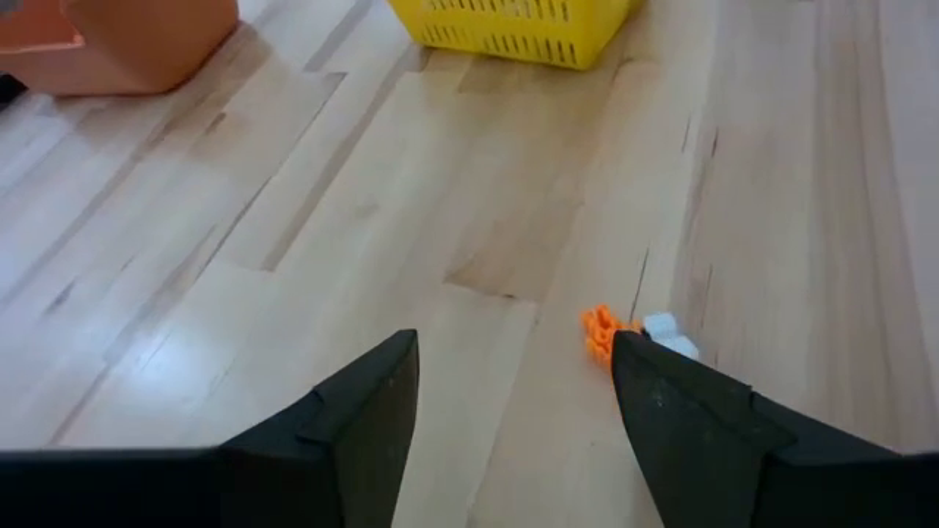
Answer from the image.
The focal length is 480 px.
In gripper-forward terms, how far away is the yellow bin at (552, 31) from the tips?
17.2 centimetres.
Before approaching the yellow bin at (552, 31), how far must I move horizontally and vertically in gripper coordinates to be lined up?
Right: 2.9 centimetres, up: 8.7 centimetres.
